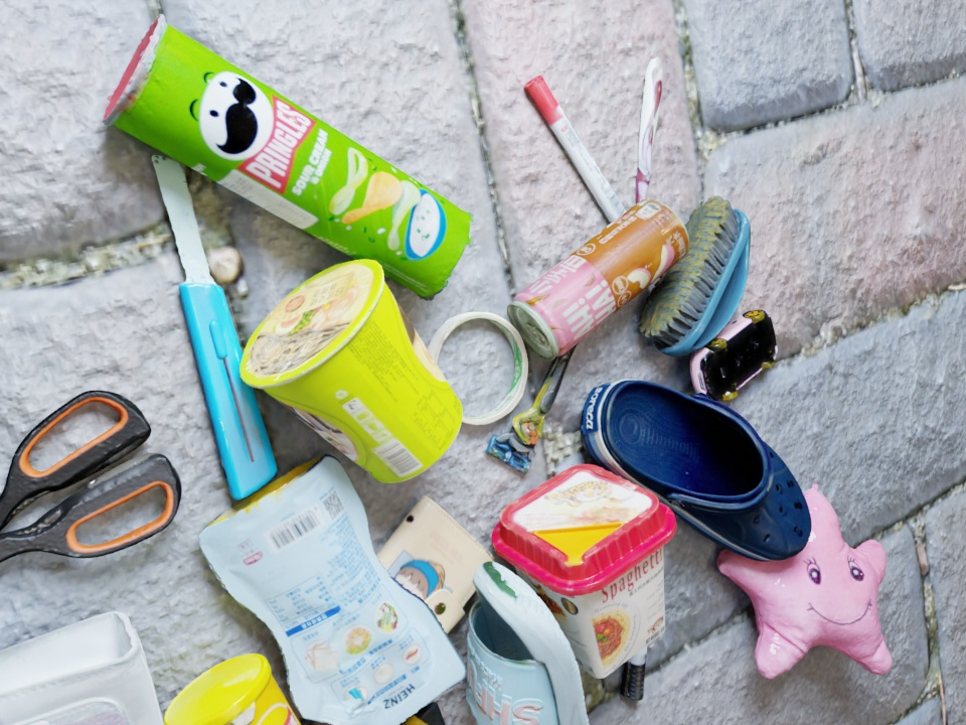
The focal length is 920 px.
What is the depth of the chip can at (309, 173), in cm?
59.2
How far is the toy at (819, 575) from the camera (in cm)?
86.4
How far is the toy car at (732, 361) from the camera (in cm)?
82.4
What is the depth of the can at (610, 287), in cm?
71.7
